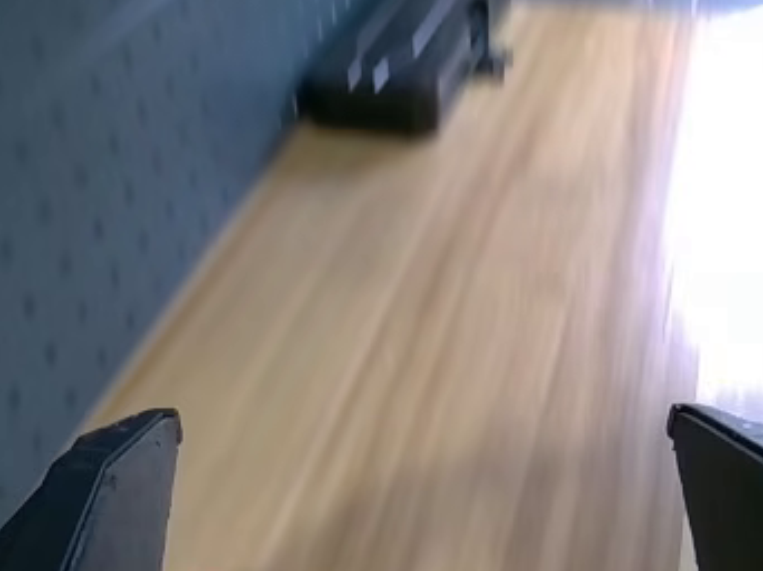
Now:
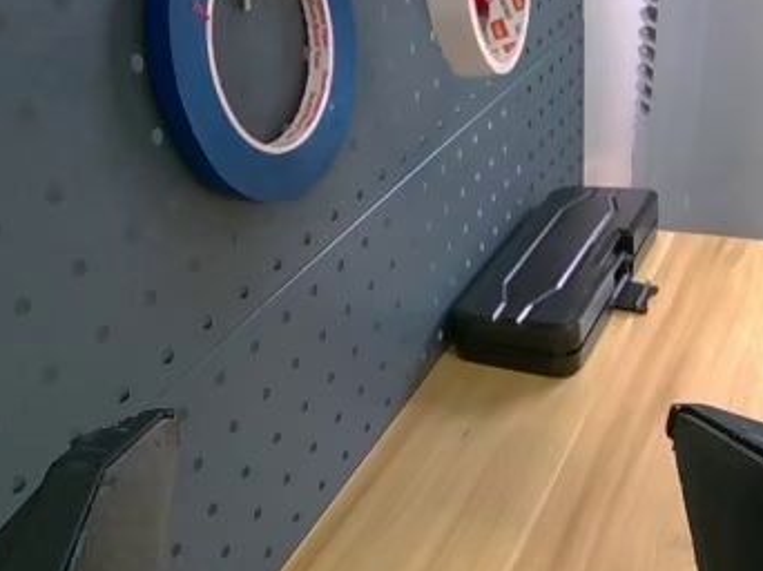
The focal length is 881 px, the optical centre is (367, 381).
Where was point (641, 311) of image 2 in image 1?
[498, 75]
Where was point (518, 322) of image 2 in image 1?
[376, 92]
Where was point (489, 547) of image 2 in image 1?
[357, 302]
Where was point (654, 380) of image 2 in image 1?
[513, 140]
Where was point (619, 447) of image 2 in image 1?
[480, 204]
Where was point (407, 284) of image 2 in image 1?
[256, 39]
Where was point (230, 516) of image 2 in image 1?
[85, 274]
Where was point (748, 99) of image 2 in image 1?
out of view
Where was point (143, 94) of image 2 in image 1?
out of view
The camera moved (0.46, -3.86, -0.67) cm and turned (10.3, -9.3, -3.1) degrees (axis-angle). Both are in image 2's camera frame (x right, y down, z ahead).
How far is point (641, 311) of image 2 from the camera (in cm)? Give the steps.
Same point in image 1: (498, 75)
Lens distortion: small
Without the rotation = (498, 75) rotated by (-10.3, 9.3, 3.1) degrees = (652, 247)
Disparity in y = 247 − 311 = -64 px
Pixels from centre = 247 − 381 = -134 px
Depth = (focal length × move down − pixels from centre × move ahead) / disparity = (881 × (-3.86) − (-134) × (-0.67)) / (-64) = (-3400.66 − 89.78) / (-64) = -3490.44 / (-64) = 54.5 cm
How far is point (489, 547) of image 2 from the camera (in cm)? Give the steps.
Same point in image 1: (357, 302)
Lens distortion: small
Without the rotation = (357, 302) rotated by (-10.3, 9.3, 3.1) degrees = (501, 465)
Disparity in y = 465 − 547 = -82 px
Pixels from centre = 465 − 381 = 84 px
Depth = (focal length × move down − pixels from centre × move ahead) / disparity = (881 × (-3.86) − 84 × (-0.67)) / (-82) = (-3400.66 − (-56.28)) / (-82) = -3344.38 / (-82) = 40.8 cm
